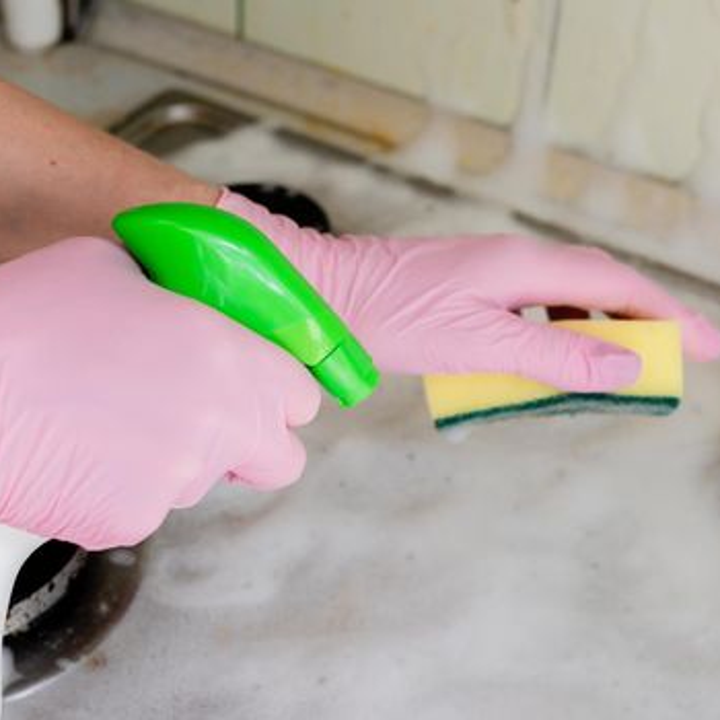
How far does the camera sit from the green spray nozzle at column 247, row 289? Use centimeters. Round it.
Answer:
Roughly 62cm from the viewpoint.
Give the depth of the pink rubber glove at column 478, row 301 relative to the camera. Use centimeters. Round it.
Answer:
71cm, roughly.
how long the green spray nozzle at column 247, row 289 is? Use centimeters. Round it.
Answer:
Approximately 9cm.
